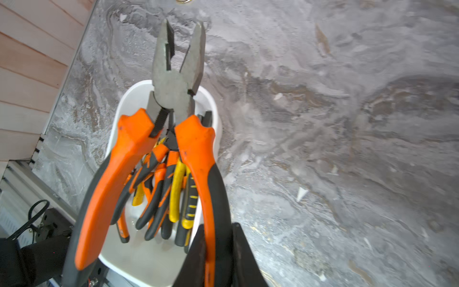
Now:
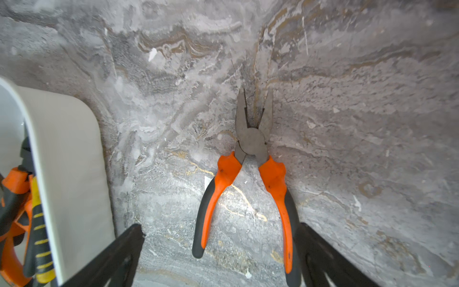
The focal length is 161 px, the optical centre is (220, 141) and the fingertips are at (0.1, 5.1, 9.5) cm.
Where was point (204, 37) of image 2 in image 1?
[321, 96]
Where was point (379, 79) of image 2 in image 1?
out of view
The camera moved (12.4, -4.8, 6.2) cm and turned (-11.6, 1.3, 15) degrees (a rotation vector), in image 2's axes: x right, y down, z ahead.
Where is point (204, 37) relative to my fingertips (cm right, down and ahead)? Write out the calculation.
In image 1: (321, 96)
Lens distortion: small
Corrected for the turn = (321, 96) rotated by (11.6, -1.3, -15) degrees = (305, 32)
Shift in x = 305 - 204 = 101 px
Pixels from centre = 305 - 220 = 85 px
Depth = (focal length × move right - pixels from centre × move ahead) / shift = (161 × 12.4 - 85 × 6.2) / 101 = (1996.4 - 527) / 101 = 1469.4 / 101 = 14.5 cm
Right of the camera ≈ -1.5 cm
Down from the camera ≈ -8.8 cm
From the fingertips = (right, down, depth) - fingertips = (-1.5, -8.8, 14.5) - (0.1, 5.1, 9.5) = (-1.6, -13.9, 5.0) cm
Is that point where the fingertips would close? no
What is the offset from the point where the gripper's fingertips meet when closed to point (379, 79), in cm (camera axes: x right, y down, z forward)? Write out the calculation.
In image 1: out of view, so can't triangulate
Depth by eye ≈ 11.4 cm
Right of the camera ≈ 11.3 cm
Down from the camera ≈ -4.1 cm
From the fingertips = (right, down, depth) - fingertips = (11.3, -4.1, 11.4) - (0.1, 5.1, 9.5) = (11.2, -9.2, 1.9) cm
Is that point where the fingertips would close? no
